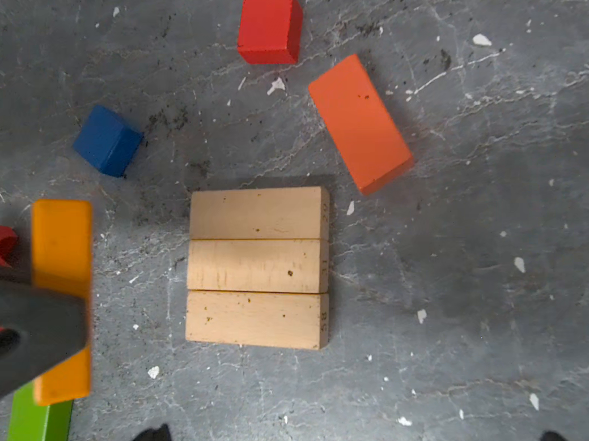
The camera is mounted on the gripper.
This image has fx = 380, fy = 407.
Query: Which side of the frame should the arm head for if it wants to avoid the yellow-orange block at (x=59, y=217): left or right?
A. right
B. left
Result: A. right
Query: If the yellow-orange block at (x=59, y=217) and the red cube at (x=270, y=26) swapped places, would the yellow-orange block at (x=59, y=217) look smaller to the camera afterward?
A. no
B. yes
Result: B. yes
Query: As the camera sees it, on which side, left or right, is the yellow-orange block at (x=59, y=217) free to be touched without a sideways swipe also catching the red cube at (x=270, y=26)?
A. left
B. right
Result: A. left
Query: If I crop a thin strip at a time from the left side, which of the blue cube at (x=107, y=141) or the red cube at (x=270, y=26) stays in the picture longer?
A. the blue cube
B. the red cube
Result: B. the red cube
